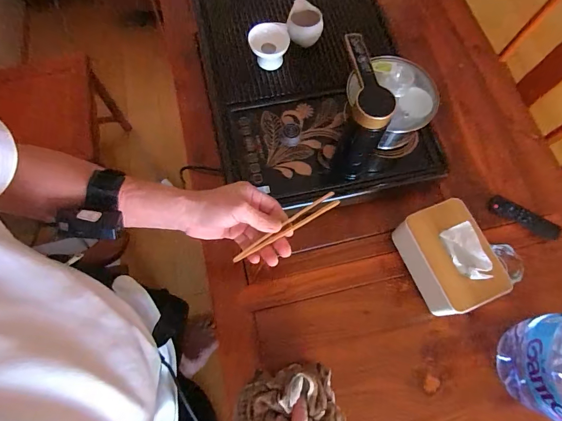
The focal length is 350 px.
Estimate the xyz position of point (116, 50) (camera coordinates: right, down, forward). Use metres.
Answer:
(-0.748, -0.728, 1.611)

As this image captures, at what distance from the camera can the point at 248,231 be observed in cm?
51.1

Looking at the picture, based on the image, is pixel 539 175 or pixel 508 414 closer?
pixel 508 414

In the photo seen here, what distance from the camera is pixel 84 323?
0.350m

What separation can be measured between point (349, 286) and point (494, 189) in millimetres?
395

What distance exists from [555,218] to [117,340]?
0.846 meters

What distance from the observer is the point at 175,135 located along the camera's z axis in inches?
65.09

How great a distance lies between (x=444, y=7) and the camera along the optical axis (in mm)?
943

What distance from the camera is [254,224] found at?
465 millimetres

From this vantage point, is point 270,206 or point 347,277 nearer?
point 270,206

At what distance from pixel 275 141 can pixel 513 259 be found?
52.0cm

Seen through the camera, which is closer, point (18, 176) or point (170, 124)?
point (18, 176)

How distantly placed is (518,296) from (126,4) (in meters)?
2.201

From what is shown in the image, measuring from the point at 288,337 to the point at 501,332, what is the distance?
39.8 cm

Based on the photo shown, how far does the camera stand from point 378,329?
2.125 ft

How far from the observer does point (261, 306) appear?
2.152 feet

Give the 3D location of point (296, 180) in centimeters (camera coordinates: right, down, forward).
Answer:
(3.0, -5.8, 68.4)

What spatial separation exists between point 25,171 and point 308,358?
0.507 meters

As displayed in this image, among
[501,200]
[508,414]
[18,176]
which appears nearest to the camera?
[18,176]

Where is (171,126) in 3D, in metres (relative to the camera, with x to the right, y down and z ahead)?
(-0.511, -0.390, 1.647)

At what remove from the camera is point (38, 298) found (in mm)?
303

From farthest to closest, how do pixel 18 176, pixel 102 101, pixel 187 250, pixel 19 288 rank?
pixel 102 101
pixel 187 250
pixel 18 176
pixel 19 288

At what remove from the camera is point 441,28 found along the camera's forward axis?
93.5cm
